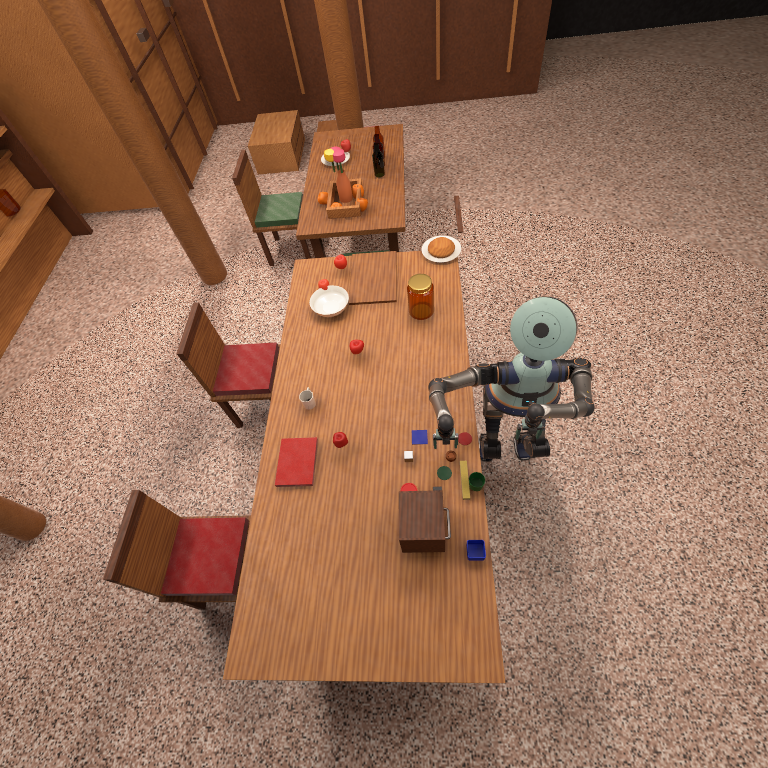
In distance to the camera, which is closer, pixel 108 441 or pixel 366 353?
pixel 366 353

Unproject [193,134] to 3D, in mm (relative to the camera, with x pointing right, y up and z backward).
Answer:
(-2277, 2982, -5487)

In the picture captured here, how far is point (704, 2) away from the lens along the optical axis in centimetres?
624.2

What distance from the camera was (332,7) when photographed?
3.655 meters

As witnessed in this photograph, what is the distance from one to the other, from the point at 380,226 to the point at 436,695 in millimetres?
3089

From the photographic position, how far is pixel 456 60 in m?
5.539

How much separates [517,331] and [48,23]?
15.248 feet

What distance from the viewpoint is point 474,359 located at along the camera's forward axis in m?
3.675

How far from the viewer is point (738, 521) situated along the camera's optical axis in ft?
9.226

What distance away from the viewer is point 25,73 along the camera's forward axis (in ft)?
13.400

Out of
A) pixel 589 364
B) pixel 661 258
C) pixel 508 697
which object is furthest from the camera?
pixel 661 258

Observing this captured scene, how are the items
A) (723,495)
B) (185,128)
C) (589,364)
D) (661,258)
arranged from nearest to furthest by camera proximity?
(589,364) → (723,495) → (661,258) → (185,128)

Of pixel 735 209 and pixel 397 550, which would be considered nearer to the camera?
pixel 397 550

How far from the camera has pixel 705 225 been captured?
4236 millimetres

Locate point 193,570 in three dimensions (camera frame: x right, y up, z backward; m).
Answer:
(-1.030, -1.008, -2.482)

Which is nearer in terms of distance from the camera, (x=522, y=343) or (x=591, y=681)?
(x=522, y=343)

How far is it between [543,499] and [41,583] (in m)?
3.361

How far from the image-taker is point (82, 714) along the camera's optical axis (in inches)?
102.62

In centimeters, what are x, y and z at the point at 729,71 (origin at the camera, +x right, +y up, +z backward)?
(425.3, 384.7, -565.2)

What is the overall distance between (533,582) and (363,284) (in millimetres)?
2168

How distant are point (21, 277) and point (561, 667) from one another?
5.554 metres

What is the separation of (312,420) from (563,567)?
1748 millimetres

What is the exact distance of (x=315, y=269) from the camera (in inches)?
129.88
